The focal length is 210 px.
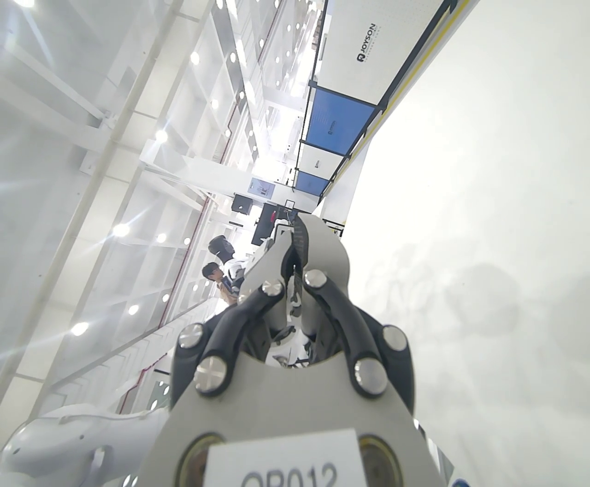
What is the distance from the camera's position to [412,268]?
0.280m

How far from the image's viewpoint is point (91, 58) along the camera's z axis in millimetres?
2591

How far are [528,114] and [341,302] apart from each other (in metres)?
0.248

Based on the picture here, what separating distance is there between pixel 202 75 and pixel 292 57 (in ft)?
8.257

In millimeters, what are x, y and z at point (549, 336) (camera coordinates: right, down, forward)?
(150, 68, 129)

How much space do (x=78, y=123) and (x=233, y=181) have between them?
2003 mm

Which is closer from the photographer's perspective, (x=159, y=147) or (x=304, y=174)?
(x=159, y=147)

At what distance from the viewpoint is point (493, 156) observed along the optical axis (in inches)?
8.11

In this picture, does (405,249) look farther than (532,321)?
Yes

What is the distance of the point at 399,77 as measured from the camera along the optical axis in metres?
2.123

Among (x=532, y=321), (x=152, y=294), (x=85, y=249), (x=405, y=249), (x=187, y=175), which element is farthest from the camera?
(x=152, y=294)

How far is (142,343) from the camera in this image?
13.301ft

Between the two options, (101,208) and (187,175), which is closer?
(101,208)

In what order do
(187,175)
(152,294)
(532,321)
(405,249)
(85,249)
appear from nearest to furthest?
(532,321)
(405,249)
(85,249)
(187,175)
(152,294)

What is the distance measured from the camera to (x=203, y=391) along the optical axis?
0.057 metres

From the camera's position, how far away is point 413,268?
0.280 metres

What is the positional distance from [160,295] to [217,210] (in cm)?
229.7

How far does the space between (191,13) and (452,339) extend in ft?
16.774

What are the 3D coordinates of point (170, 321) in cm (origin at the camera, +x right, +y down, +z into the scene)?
(-331.1, 219.2, 484.0)

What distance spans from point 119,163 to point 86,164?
0.350 m

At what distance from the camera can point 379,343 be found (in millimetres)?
71

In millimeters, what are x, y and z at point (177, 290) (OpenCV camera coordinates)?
(-3140, 1460, 4819)

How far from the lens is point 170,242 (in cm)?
443.7
